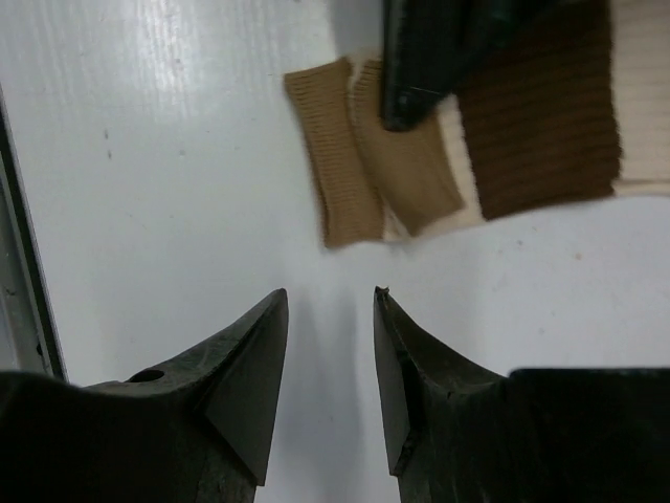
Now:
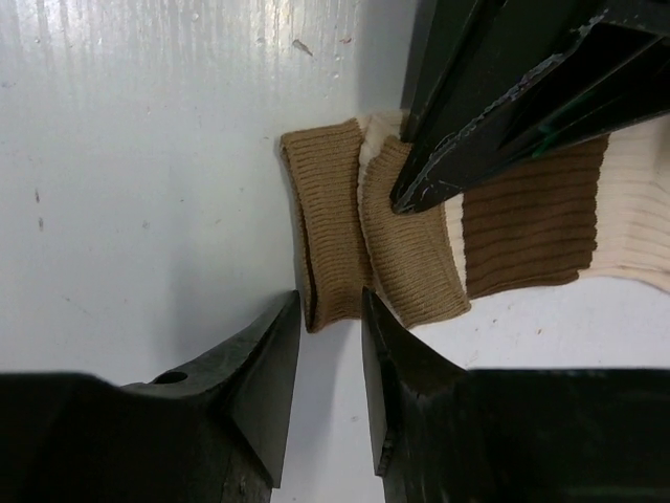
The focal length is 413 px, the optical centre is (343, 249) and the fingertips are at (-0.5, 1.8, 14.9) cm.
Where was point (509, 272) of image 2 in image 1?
[525, 188]
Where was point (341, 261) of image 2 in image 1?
[349, 183]
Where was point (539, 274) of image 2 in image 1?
[562, 188]
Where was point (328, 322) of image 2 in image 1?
[343, 240]
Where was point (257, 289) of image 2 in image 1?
[276, 207]
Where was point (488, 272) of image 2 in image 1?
[501, 189]
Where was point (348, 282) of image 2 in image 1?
[358, 203]
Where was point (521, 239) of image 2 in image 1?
[533, 153]
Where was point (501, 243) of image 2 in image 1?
[511, 159]
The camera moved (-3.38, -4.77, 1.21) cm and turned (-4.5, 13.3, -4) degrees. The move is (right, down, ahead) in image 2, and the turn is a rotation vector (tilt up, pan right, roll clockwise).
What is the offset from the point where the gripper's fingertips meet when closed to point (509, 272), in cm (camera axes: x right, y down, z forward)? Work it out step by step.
Same point in image 1: (525, 188)
Lens distortion: small
Without the rotation = (525, 188) rotated by (4.5, -13.3, 4) degrees = (426, 169)
Shift in y = 169 - 272 = -103 px
Pixels from centre = 169 - 249 = -80 px
Depth = (focal length · move down - pixels from centre · move ahead) / shift = (413 · (-4.77) - (-80) · 1.21) / (-103) = (-1970.01 - (-96.8)) / (-103) = -1873.21 / (-103) = 18.2 cm
Right of the camera = (x - centre x) · depth / focal length = (509 - 343) · 18.2 / 413 = 7.3 cm
Down from the camera = (y - centre y) · depth / focal length = (272 - 249) · 18.2 / 413 = 1.0 cm
From the fingertips = (right, down, depth) - fingertips = (7.3, 1.0, 18.2) - (-0.5, 1.8, 14.9) = (7.8, -0.8, 3.3) cm
Would closing now pinch that exact spot? no
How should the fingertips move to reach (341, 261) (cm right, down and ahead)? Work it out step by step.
Same point in image 1: (349, 183)
Lens distortion: small
Without the rotation = (349, 183) rotated by (4.5, -13.3, 4) degrees = (257, 144)
Shift in y = 144 - 261 = -117 px
Pixels from centre = 144 - 249 = -105 px
Depth = (focal length · move down - pixels from centre · move ahead) / shift = (413 · (-4.77) - (-105) · 1.21) / (-117) = (-1970.01 - (-127.05)) / (-117) = -1842.96 / (-117) = 15.8 cm
Right of the camera = (x - centre x) · depth / focal length = (341 - 343) · 15.8 / 413 = -0.1 cm
Down from the camera = (y - centre y) · depth / focal length = (261 - 249) · 15.8 / 413 = 0.5 cm
From the fingertips = (right, down, depth) - fingertips = (-0.1, 0.5, 15.8) - (-0.5, 1.8, 14.9) = (0.4, -1.3, 0.9) cm
Would closing now pinch that exact spot? no
